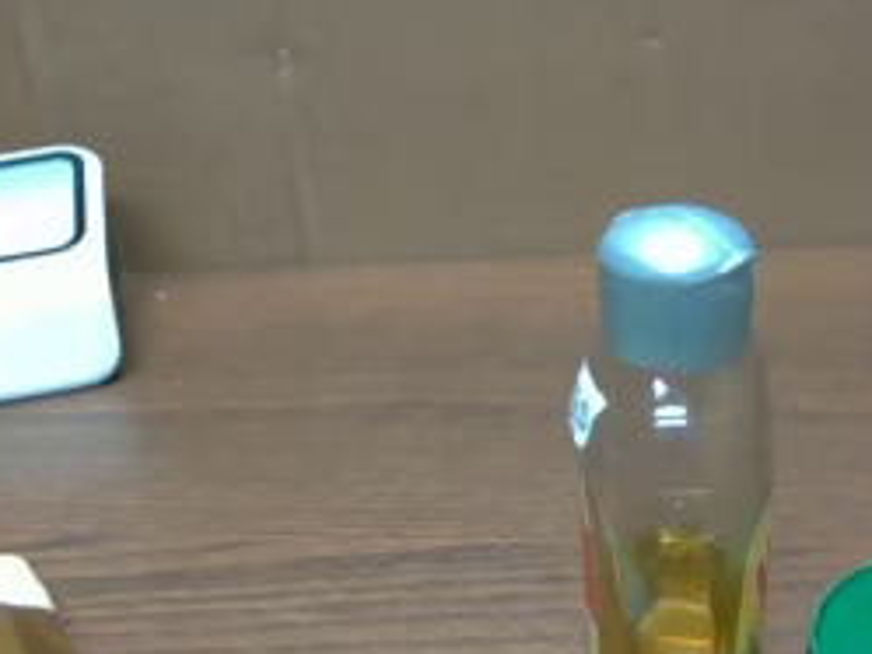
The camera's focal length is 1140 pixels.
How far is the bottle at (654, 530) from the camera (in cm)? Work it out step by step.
True size ≈ 3.8 cm
Opposite edges: (585, 533), (764, 527)
Size in the image = √((764 - 585)² + (533 - 527)²) = 179 px
Distance from the camera = focal length · true size / size in the image = 1140 · 3.8 / 179 = 24.2 cm
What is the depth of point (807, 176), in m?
0.575
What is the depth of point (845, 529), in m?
0.387
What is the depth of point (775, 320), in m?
0.527
